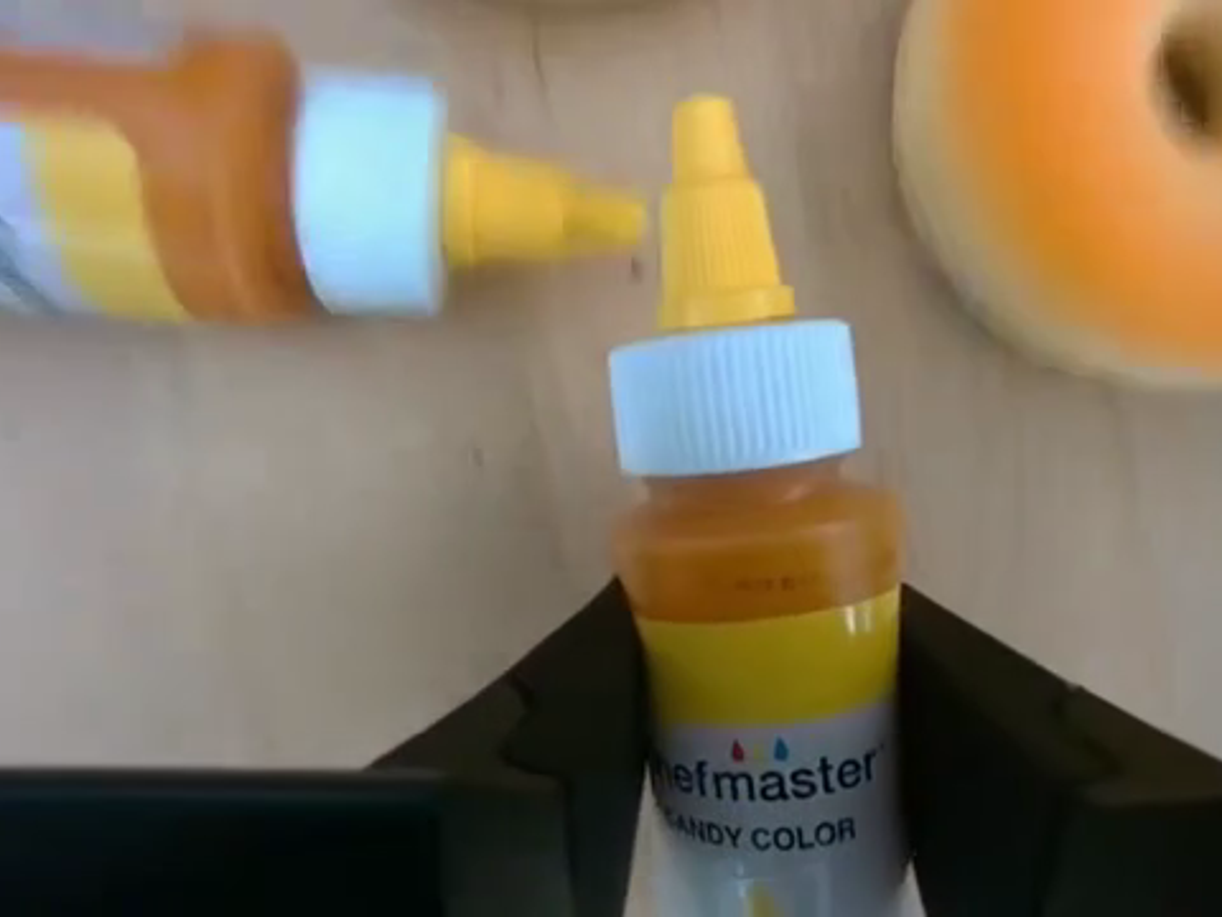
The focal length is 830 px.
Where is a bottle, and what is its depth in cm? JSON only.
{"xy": [759, 538], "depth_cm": 8.0}
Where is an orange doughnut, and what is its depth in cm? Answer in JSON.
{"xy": [1185, 164], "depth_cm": 10.8}
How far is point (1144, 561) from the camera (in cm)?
13.7
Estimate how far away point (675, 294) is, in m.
0.088
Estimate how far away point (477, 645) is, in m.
0.122
